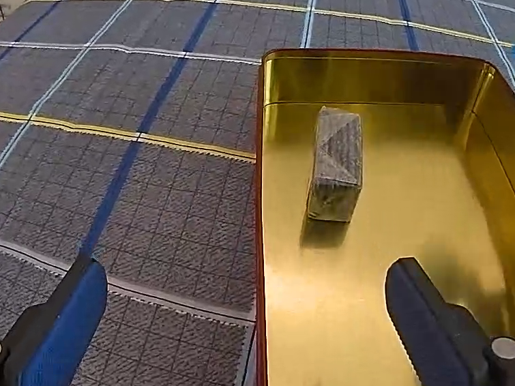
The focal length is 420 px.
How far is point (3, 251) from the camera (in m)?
0.223
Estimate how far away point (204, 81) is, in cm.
33.4
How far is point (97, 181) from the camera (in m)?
0.262
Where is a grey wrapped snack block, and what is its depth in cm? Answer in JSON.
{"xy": [335, 172], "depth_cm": 21.6}
